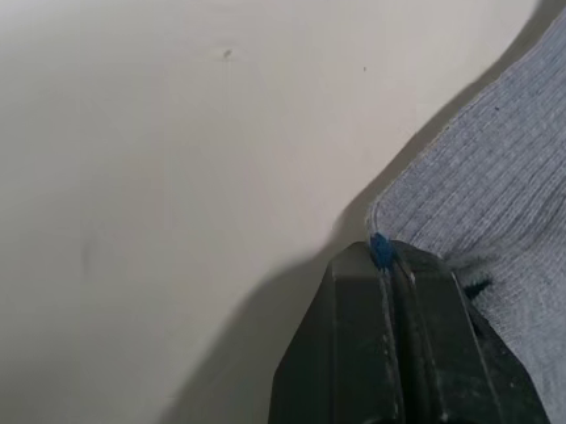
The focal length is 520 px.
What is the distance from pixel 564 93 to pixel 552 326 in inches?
2.45

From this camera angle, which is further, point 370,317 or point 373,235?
point 373,235

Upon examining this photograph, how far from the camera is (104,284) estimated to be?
0.298ft

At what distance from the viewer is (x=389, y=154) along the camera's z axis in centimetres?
11.6

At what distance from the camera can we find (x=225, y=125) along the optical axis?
107mm

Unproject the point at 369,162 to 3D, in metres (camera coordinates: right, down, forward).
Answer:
(0.019, -0.011, 0.114)

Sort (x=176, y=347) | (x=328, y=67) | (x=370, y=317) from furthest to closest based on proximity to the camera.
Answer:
(x=328, y=67) → (x=176, y=347) → (x=370, y=317)

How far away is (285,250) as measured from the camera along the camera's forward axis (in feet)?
0.337

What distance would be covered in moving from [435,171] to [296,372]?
0.058 meters

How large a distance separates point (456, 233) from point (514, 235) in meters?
0.013

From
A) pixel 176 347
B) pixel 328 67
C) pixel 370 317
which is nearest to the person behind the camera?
pixel 370 317

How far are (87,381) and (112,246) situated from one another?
2.2 centimetres

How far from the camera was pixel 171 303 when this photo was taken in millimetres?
93

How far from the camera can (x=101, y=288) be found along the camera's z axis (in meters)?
0.091

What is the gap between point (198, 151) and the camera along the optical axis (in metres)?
0.103

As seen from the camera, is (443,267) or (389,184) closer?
(443,267)

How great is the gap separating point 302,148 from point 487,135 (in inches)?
1.63

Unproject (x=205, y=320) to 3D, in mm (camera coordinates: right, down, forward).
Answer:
(-14, 19, 94)

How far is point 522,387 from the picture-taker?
0.060 m

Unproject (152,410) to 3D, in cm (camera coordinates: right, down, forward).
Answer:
(-2.1, 3.3, 8.7)

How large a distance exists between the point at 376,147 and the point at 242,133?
3.1cm

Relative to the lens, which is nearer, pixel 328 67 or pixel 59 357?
pixel 59 357

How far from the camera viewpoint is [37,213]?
9.0 cm
